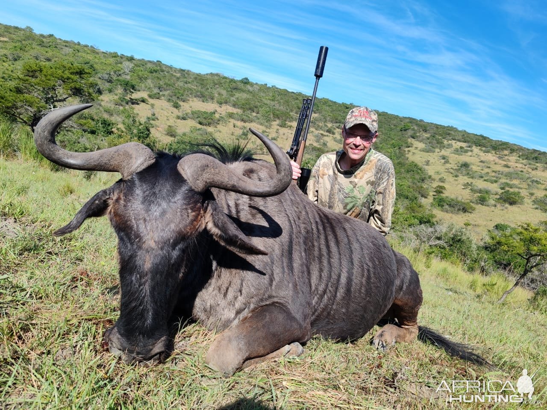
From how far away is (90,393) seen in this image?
221cm

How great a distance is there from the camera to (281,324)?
10.7ft

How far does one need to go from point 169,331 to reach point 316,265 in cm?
175

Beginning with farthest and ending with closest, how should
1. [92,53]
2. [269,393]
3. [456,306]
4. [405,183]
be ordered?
[92,53], [405,183], [456,306], [269,393]

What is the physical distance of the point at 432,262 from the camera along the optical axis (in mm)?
12562

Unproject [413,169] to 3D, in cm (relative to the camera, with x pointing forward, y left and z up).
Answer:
(4134, -1608, 404)

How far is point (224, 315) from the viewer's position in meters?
3.36

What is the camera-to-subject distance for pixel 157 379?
8.33 ft

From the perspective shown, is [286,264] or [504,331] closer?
[286,264]

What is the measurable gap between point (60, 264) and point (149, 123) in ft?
88.6

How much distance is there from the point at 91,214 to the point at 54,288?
894 millimetres

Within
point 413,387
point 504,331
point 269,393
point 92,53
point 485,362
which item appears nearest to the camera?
point 269,393

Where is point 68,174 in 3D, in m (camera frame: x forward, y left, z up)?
(8.83, 5.02, 0.75)

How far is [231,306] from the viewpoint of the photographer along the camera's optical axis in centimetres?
338

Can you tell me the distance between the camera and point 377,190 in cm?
546

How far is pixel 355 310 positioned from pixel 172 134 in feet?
82.8

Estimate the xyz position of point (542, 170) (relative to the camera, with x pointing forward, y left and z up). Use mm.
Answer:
(51531, -38476, 4912)

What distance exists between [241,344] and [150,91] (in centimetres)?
4696

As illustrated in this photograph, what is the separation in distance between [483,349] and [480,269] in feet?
31.9

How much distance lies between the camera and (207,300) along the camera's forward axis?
11.0ft

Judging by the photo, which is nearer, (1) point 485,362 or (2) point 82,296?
(2) point 82,296

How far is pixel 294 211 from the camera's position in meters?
4.16

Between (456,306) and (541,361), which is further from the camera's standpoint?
(456,306)
